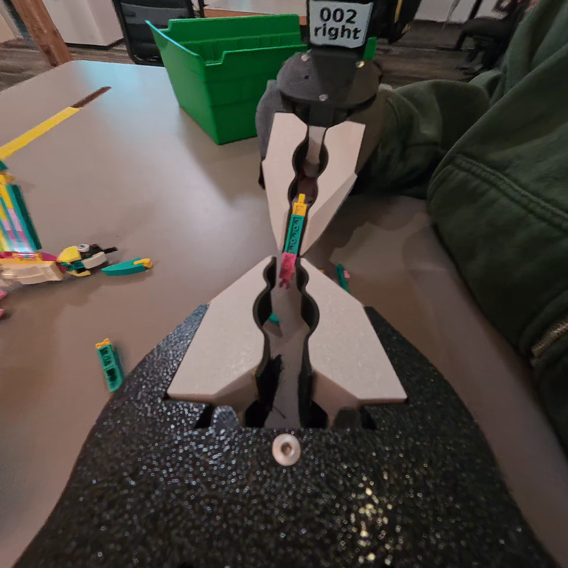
Is the distance from the camera to the spot at column 76, row 87 smaller than the distance from the camera to the spot at column 273, row 418? Answer yes or no.
=> No
Is the distance from the camera to the spot at column 206, row 7 smaller than the distance from the camera to the spot at column 505, row 388? Answer yes or no.
=> No
Is the distance from the camera to the spot at column 547, row 407 smaller than the distance from the camera to the spot at column 51, row 52? Answer yes or no.
=> Yes
How far is the spot at column 206, row 7 to the spot at column 505, row 388? Measure in m. No need to be exact. Number only.
=> 1.94
How far away does the spot at column 394, row 529 sit from the point where this was shot? Measure in m. No need to be exact. Number only.
=> 0.04
I'd like to know the distance between the spot at column 273, row 418 and the spot at column 394, row 529. Measure in m. No need to be exact. Number only.
=> 0.12
Say how far the spot at column 51, row 52 is from the spot at column 76, row 87. Measure in m. No need to be exact. Number only.
=> 3.34
